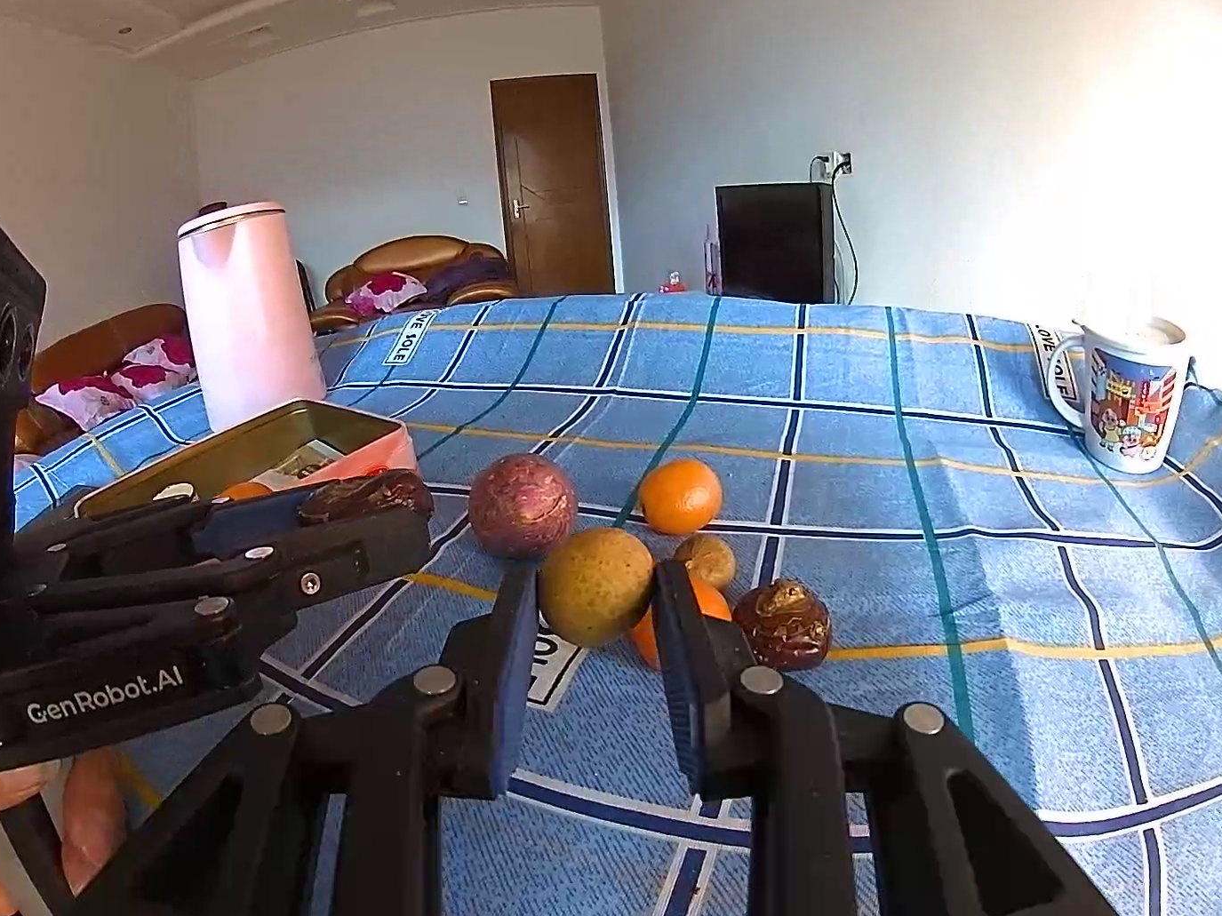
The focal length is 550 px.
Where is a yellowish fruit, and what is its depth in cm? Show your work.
Position in the image: (595, 574)
Endpoints: (547, 623), (645, 546)
Span in pixels = sqrt((645 - 547)^2 + (623 - 546)^2) = 125 px
Real span ≈ 2.7 cm
Distance from the camera = focal length * real span / span in pixels = 550 * 2.7 / 125 = 11.9 cm
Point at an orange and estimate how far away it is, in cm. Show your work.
Position in the image: (680, 497)
Endpoints: (642, 510), (720, 484)
Span in pixels = sqrt((720 - 642)^2 + (510 - 484)^2) = 82 px
Real span ≈ 3.9 cm
Distance from the camera = focal length * real span / span in pixels = 550 * 3.9 / 82 = 26.2 cm
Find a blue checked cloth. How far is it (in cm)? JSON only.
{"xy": [838, 437], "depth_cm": 33.3}
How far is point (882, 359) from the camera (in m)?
0.386
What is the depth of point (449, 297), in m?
3.387
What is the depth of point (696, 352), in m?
0.441
